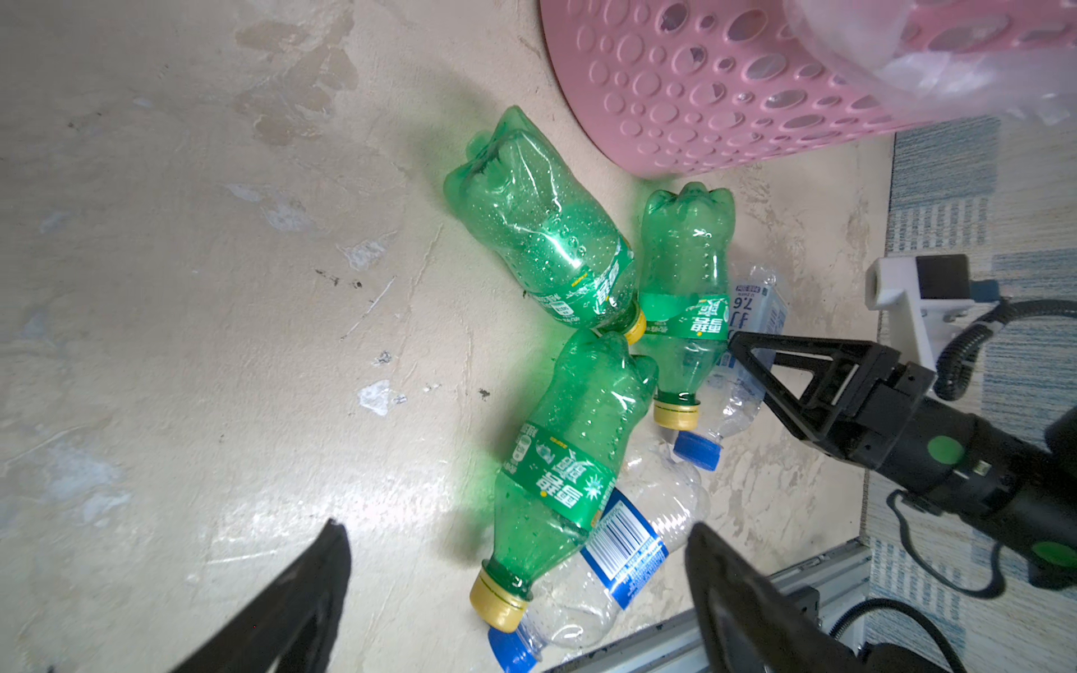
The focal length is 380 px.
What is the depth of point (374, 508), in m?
0.202
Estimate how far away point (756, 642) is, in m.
0.075
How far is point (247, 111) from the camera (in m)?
0.169
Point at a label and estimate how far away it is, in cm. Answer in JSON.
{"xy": [547, 466], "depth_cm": 19.9}
